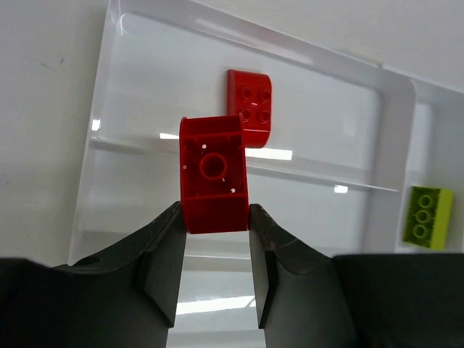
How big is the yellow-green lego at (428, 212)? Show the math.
True span ~ 6.1 cm
Endpoints: (423, 245), (433, 188)
Apparent span = sqrt((433 - 423)**2 + (245 - 188)**2) = 58 px
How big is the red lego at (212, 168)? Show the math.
True span ~ 5.8 cm
Endpoints: (210, 117), (216, 231)
Apparent span = sqrt((216 - 210)**2 + (231 - 117)**2) = 114 px
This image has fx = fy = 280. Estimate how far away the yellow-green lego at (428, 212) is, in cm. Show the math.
Distance from the camera = focal length * true span / apparent span = 280 * 6.1 / 58 = 29.4 cm
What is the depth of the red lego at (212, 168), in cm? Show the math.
Distance from the camera = focal length * true span / apparent span = 280 * 5.8 / 114 = 14.2 cm
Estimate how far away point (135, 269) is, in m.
0.070
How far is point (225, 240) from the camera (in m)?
0.237
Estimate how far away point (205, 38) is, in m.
0.223
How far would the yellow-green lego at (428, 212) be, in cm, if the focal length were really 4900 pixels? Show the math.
Distance from the camera = focal length * true span / apparent span = 4900 * 6.1 / 58 = 515.3 cm
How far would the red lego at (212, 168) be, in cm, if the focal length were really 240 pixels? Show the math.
Distance from the camera = focal length * true span / apparent span = 240 * 5.8 / 114 = 12.2 cm
